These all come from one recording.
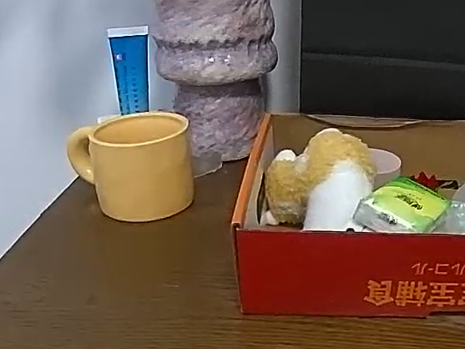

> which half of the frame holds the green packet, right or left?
right
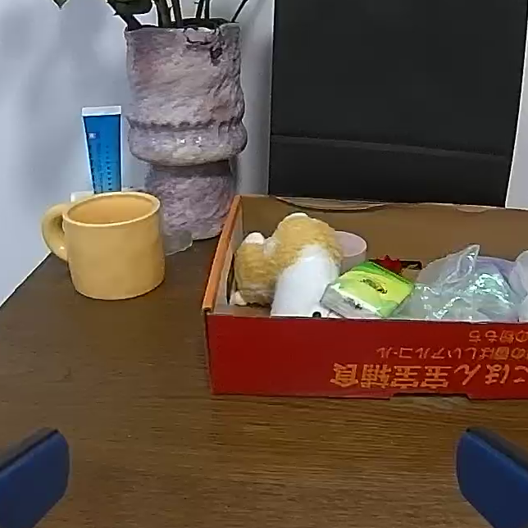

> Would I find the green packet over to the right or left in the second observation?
right
